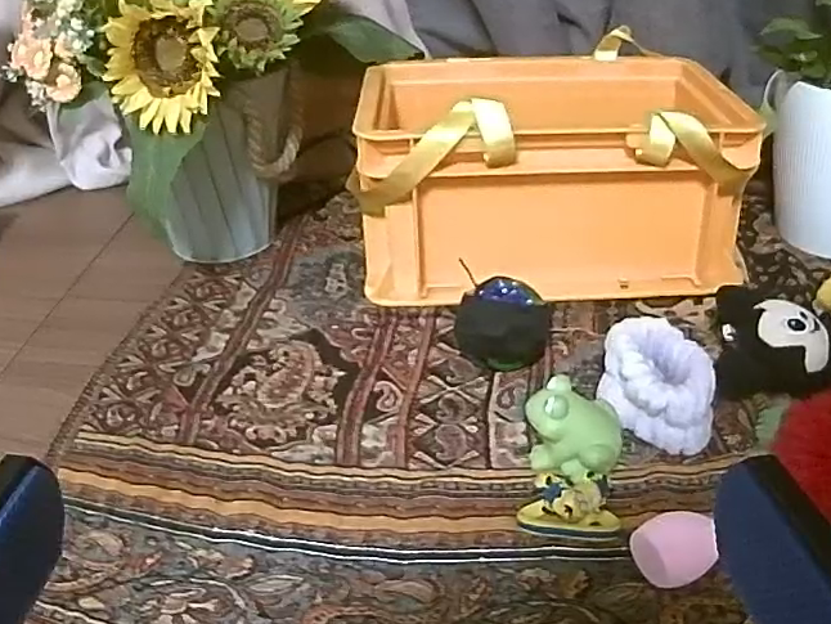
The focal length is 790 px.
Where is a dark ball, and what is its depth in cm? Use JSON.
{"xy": [502, 321], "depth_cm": 49.4}
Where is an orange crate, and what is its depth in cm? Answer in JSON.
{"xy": [547, 185], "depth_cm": 54.3}
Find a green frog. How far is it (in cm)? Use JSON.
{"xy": [573, 423], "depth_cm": 42.0}
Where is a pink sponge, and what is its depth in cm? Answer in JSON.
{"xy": [672, 546], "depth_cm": 34.4}
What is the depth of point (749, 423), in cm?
44.4
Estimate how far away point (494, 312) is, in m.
0.497
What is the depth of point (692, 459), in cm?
42.7
